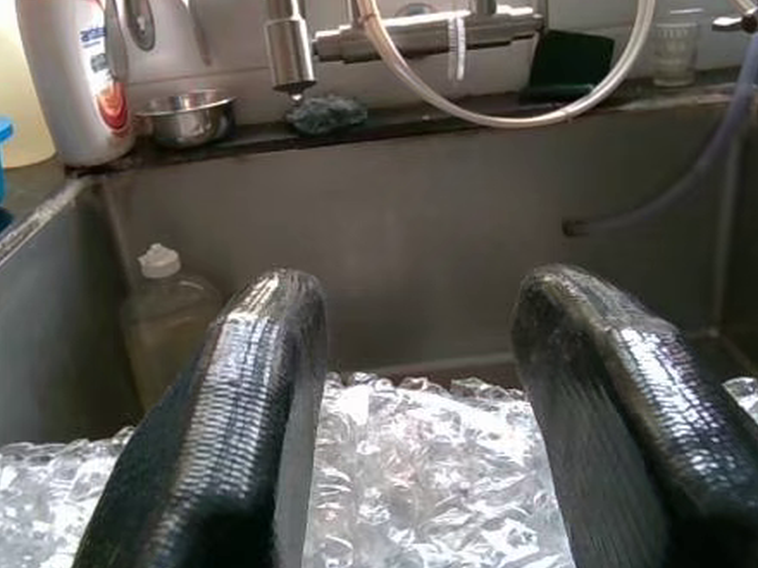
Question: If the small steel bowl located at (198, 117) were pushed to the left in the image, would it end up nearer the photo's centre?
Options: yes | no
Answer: no

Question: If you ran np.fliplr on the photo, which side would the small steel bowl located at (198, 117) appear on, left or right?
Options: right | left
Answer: right

